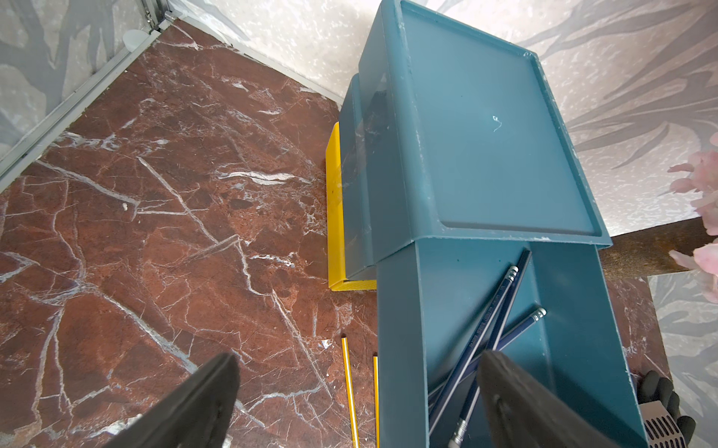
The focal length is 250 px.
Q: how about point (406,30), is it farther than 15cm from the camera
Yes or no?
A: Yes.
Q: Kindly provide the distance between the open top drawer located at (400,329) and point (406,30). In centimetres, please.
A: I'd say 22.0cm.
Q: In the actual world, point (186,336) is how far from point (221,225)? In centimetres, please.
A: Around 12.3cm.
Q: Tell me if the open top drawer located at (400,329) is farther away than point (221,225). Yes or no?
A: No.
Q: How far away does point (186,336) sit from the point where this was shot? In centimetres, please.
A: Depth: 27.3cm.
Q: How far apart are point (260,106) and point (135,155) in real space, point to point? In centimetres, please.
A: Straight line: 17.7cm.
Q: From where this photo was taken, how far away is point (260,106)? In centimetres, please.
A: About 39.9cm from the camera.
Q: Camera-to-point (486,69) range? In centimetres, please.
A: Depth: 23.4cm.
